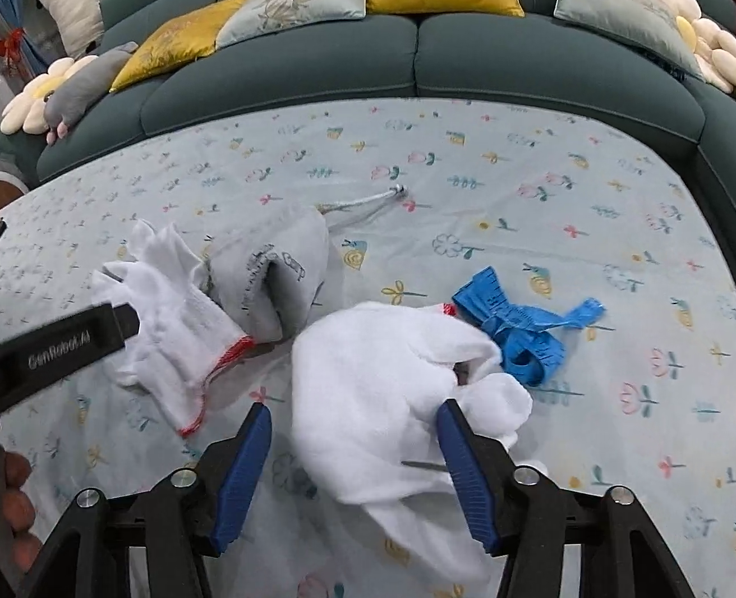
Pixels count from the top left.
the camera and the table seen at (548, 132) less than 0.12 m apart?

no

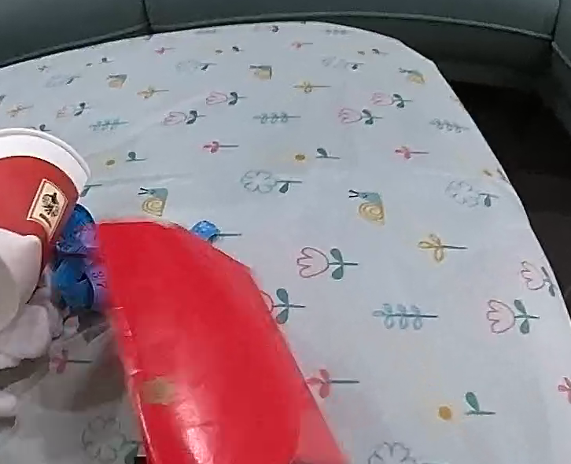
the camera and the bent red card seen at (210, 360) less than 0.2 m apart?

yes

